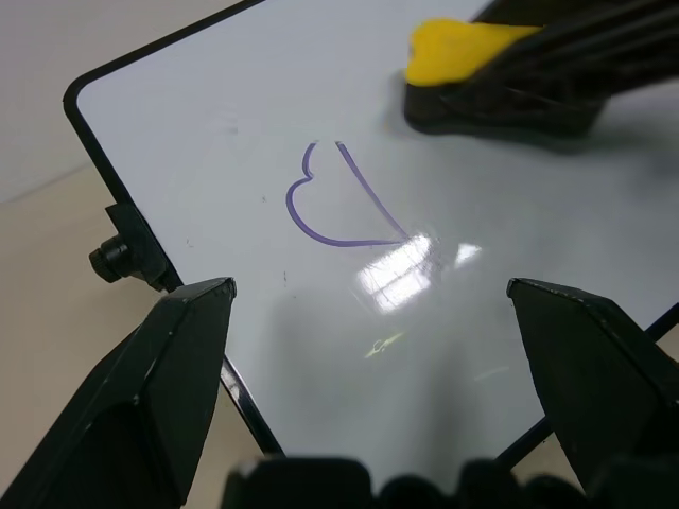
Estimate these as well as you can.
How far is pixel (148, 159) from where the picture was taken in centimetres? 15.4 cm.
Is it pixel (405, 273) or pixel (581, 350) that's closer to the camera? Pixel (581, 350).
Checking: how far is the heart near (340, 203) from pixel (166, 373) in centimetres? 9.9 cm.
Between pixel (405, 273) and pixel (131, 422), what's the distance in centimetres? 10.0 cm.
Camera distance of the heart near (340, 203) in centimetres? 15.2 cm.
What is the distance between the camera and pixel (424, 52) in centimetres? 14.5 cm.
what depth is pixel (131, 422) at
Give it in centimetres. 5.9 cm.
